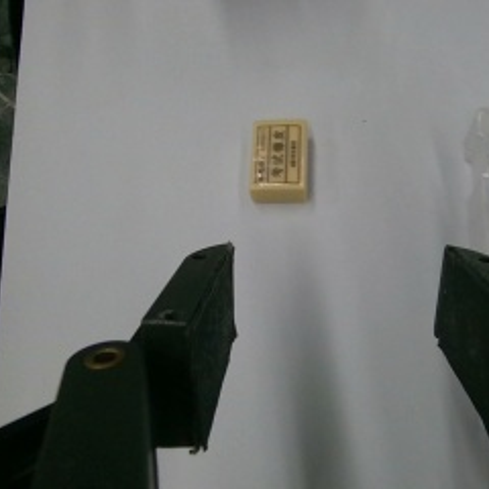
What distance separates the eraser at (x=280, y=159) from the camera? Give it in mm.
~178 millimetres
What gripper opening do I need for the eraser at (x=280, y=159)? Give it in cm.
~2.3 centimetres
